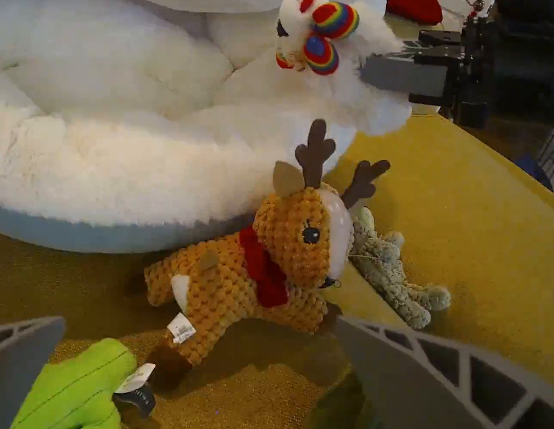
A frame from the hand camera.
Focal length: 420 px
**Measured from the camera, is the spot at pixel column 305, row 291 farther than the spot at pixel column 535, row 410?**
yep

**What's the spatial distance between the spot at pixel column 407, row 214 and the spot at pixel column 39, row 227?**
about 45.2 centimetres

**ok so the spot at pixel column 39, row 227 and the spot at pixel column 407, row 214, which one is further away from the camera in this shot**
the spot at pixel column 407, row 214

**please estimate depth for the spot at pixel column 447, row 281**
about 48.6 centimetres

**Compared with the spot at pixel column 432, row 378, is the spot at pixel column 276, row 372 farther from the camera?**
yep

